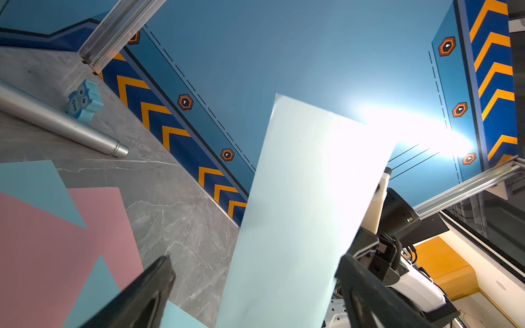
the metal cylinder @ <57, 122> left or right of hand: left
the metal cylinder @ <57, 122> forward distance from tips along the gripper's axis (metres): 0.22
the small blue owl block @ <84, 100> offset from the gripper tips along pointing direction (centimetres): 26
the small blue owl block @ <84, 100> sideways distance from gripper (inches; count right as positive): -12
